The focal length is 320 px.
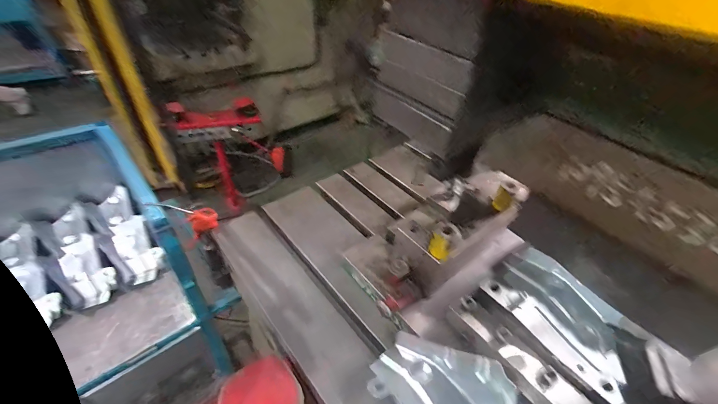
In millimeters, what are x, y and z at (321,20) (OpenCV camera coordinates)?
(-203, -983, 1760)

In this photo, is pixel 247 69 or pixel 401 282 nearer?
pixel 401 282

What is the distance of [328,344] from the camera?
624 millimetres

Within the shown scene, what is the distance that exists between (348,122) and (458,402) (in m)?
2.214

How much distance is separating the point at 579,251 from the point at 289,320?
496 mm

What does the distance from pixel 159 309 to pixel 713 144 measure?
3.904ft

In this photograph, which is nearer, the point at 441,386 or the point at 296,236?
the point at 441,386

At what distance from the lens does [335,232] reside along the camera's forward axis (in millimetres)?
749

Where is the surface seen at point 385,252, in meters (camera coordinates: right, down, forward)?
(0.057, 0.110, 0.700)

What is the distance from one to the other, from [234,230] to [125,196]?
0.604 metres

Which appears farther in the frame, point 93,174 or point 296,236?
point 93,174

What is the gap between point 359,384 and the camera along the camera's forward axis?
56.6 cm

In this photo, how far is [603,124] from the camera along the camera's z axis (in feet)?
0.942

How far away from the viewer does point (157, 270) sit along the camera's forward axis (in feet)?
3.387

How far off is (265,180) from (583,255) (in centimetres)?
219.1

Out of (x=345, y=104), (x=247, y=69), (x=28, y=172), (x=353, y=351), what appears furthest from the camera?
(x=345, y=104)

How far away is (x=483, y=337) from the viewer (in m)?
0.550

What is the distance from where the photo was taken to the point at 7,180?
901 mm

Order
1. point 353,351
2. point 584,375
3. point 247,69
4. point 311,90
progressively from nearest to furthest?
1. point 584,375
2. point 353,351
3. point 247,69
4. point 311,90

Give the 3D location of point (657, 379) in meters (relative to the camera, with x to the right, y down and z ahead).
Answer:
(0.459, 0.273, 0.500)

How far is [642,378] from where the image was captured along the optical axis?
19.80 inches

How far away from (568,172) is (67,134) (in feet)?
3.912

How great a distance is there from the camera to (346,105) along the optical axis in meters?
2.458
